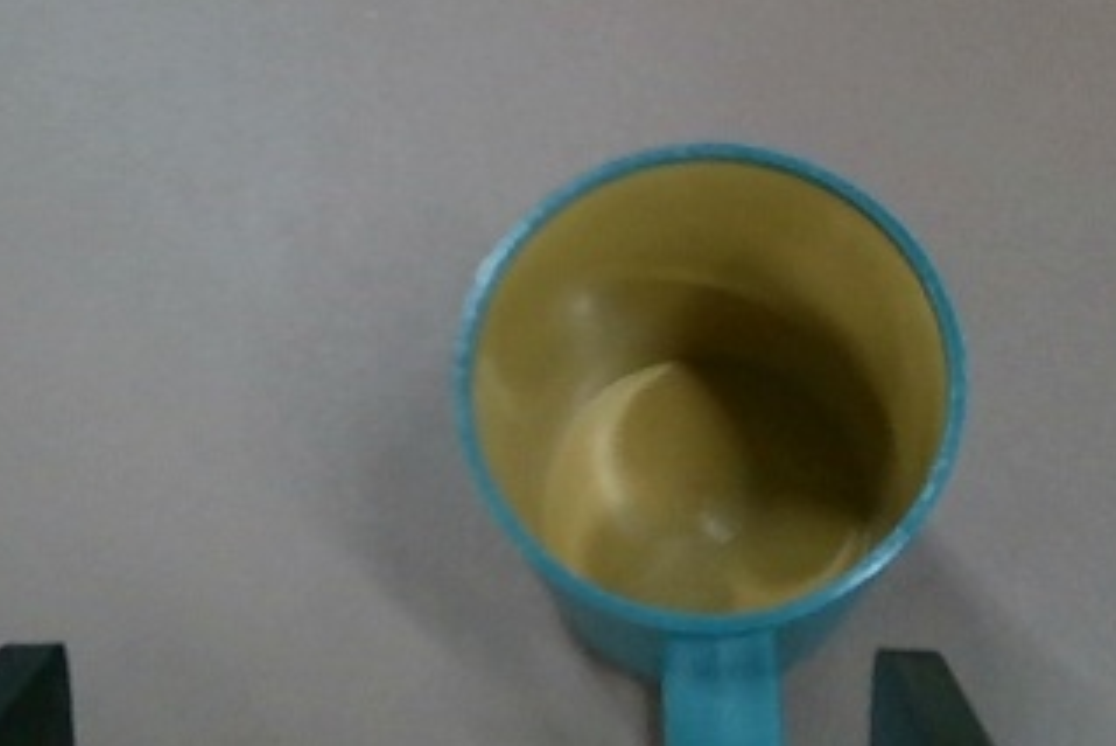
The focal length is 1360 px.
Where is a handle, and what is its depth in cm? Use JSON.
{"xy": [722, 681], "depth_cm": 21.1}
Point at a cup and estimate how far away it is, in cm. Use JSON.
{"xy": [711, 355], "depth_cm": 31.7}
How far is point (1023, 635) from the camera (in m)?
0.29
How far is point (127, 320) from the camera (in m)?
0.34
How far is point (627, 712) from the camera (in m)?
0.29
